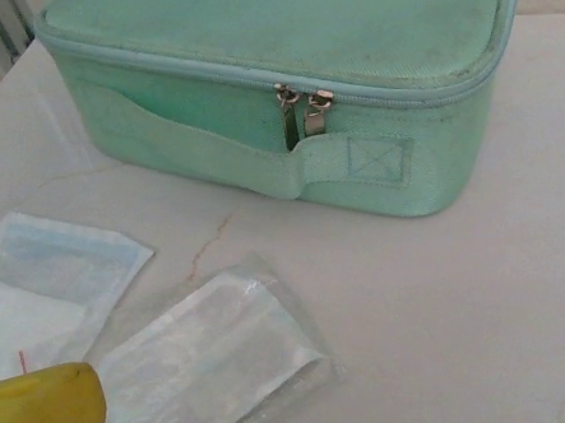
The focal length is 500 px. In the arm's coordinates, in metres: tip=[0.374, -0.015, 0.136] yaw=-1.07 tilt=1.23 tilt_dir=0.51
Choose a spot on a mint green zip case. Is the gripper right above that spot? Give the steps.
Mint green zip case: at (291, 37)
Going straight down, the gripper lands: below the image
Offset right in the image: about -0.028 m
Offset up in the image: about 0.192 m
Image right, in the arm's axes = (cos(yaw), sin(yaw)) = (cos(-1.07), sin(-1.07)) = (0.480, -0.877)
Image up, in the arm's axes = (-sin(yaw), cos(yaw)) = (0.877, 0.480)
Move = offset right * image right + offset up * image up = -0.028 * (0.480, -0.877) + 0.192 * (0.877, 0.480) = (0.155, 0.117) m
Goal = tip + move = (0.374, -0.015) + (0.155, 0.117) = (0.529, 0.102) m
Length of the move = sqrt(0.155^2 + 0.117^2) = 0.194 m
Lined up (within 0.02 m)? 0.194 >= 0.02, so no
